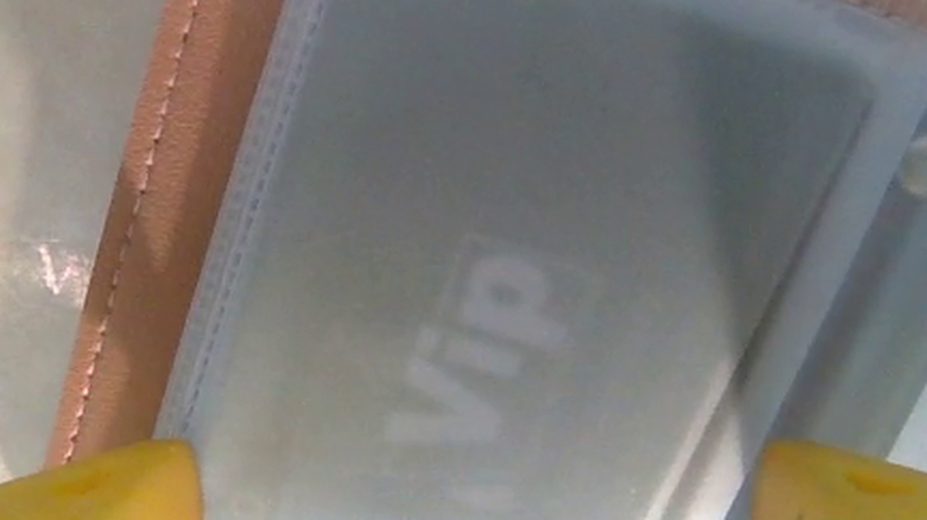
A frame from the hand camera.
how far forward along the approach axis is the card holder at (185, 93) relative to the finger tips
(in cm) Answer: 1.9 cm
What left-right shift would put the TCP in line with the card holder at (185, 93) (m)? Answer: 0.032 m to the left
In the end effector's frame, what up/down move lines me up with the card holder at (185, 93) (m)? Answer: 0.039 m up
